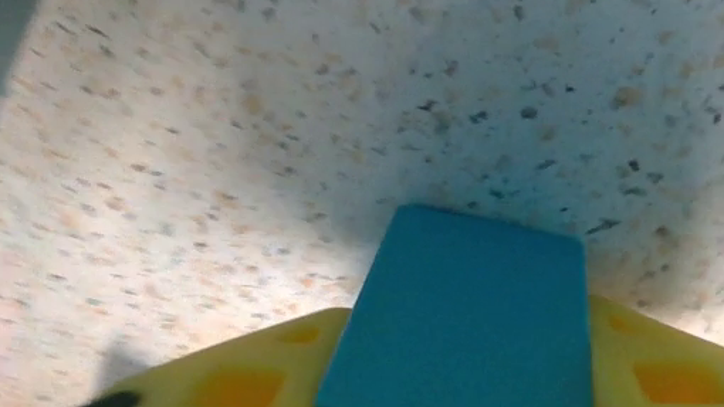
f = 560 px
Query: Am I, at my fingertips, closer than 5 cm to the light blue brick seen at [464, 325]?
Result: Yes
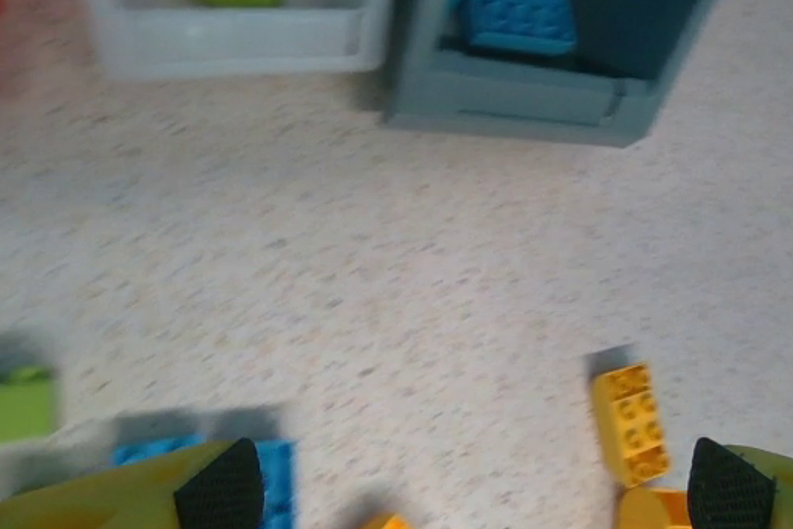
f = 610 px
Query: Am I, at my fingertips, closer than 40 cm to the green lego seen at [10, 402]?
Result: Yes
